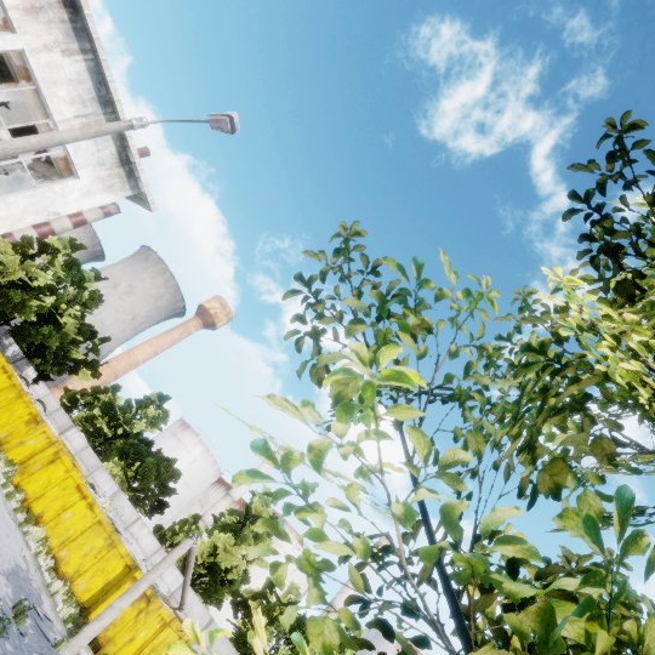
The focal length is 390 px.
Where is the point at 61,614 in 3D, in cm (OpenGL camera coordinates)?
(-982, -1062, -1480)

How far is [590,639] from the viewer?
1178 millimetres

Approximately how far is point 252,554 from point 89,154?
15.8m

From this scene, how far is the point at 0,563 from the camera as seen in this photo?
1310cm

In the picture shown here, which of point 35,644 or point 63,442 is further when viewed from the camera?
point 63,442

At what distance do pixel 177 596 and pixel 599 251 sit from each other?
27906 mm

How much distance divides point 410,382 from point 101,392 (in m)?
46.5

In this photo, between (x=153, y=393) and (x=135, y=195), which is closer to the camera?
(x=135, y=195)

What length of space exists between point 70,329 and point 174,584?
25311 mm

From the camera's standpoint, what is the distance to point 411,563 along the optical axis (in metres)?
2.67

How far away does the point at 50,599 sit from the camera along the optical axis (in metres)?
14.7

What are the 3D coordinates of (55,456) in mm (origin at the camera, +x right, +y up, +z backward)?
(-15301, -7276, -22436)

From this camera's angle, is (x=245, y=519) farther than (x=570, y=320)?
Yes

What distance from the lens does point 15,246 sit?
26.6 m

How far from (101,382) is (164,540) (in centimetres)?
5460

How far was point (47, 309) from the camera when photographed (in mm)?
30593

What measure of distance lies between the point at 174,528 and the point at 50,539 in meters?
19.5

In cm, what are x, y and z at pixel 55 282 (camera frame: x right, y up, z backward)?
(-1969, 332, -2870)

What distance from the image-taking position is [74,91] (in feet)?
41.6

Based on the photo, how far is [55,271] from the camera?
27707 mm

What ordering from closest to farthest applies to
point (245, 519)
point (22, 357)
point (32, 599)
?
1. point (32, 599)
2. point (245, 519)
3. point (22, 357)

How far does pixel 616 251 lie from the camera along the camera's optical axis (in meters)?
3.17

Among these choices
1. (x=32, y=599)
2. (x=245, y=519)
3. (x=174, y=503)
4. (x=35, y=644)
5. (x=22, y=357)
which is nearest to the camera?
(x=35, y=644)
